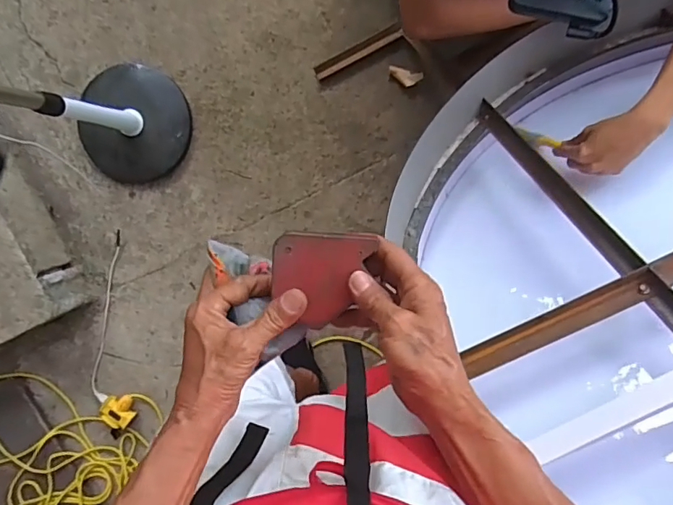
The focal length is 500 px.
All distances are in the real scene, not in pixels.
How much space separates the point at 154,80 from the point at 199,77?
0.364 feet

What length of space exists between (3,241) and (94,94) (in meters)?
0.408

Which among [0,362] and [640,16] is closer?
[640,16]

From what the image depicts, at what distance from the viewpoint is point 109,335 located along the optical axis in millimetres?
1302

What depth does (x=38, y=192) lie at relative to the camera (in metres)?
1.223

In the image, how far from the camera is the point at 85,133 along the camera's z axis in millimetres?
1195

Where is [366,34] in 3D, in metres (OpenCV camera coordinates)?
(0.069, -0.504, 1.154)

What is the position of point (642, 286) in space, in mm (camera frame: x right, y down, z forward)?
(357, 40, 583)

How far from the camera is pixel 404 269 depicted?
40.3 centimetres

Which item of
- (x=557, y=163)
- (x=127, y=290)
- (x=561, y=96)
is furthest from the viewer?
(x=127, y=290)

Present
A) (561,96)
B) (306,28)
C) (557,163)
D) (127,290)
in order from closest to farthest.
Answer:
1. (557,163)
2. (561,96)
3. (306,28)
4. (127,290)

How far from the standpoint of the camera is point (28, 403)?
1.366 meters

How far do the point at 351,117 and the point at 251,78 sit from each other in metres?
0.258

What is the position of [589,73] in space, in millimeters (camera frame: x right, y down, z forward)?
(449, -318, 886)

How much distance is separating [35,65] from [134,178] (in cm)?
35.9

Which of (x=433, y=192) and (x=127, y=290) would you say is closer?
(x=433, y=192)

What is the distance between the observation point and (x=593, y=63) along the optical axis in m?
0.874

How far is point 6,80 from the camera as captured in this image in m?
1.239

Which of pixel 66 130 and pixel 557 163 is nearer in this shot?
pixel 557 163

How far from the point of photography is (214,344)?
39.2 centimetres

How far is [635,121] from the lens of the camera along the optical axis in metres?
0.706

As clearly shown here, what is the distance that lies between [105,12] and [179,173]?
0.409 metres

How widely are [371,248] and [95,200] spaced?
1.059 m
